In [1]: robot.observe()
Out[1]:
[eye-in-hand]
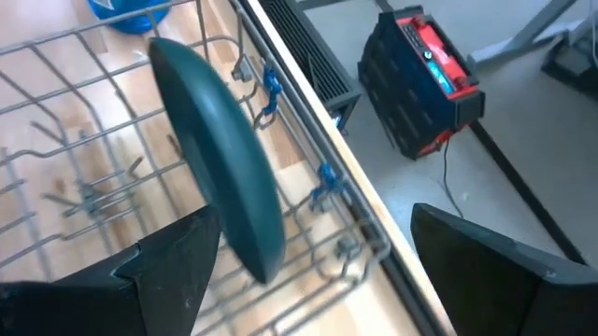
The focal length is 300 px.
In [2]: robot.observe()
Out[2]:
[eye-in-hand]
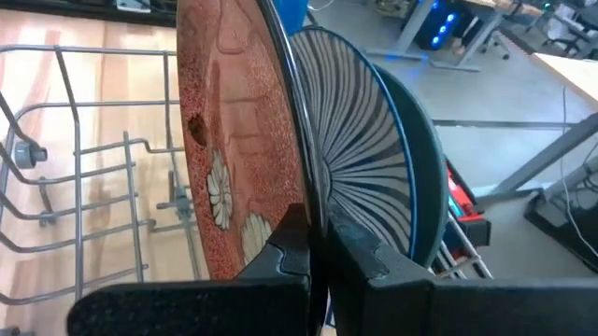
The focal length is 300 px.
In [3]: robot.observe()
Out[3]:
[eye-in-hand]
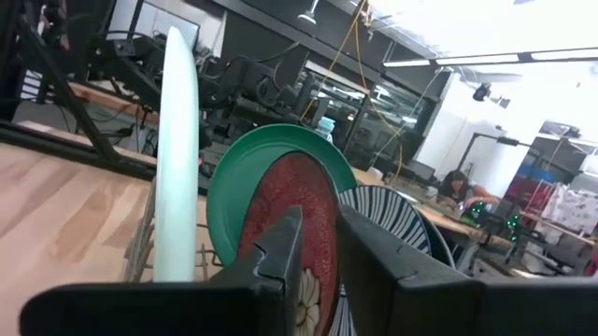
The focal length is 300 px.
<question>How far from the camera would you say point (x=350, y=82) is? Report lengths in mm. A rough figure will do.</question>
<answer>4707</answer>
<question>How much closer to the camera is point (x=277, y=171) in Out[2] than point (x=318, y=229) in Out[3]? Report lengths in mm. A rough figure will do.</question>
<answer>128</answer>
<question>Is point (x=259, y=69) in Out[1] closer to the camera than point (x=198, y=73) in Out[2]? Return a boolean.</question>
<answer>false</answer>
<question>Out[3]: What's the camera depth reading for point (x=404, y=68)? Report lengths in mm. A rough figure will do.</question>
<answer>4768</answer>
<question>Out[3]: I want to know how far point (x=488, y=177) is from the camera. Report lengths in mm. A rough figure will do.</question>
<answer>4220</answer>
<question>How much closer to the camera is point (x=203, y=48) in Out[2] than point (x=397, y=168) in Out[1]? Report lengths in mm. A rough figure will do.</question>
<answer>1172</answer>
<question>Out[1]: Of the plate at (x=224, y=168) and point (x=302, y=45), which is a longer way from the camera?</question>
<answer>point (x=302, y=45)</answer>
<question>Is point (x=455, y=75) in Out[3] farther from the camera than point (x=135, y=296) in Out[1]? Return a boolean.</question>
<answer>true</answer>
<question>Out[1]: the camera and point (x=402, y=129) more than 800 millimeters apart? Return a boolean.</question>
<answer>true</answer>
